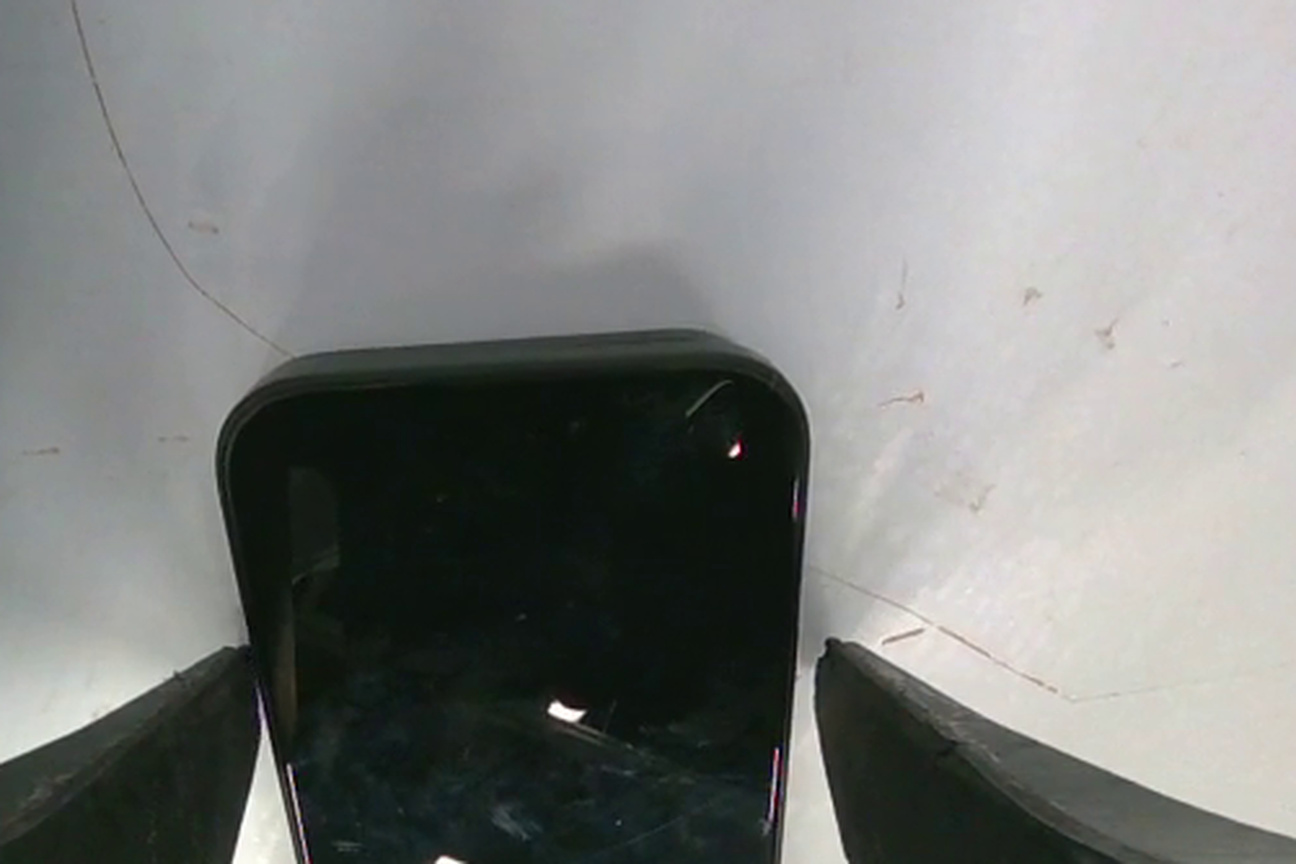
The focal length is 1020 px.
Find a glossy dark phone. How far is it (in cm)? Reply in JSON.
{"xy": [521, 554], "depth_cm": 12.7}
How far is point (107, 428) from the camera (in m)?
0.136
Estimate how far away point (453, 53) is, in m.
0.119
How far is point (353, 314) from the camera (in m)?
0.131
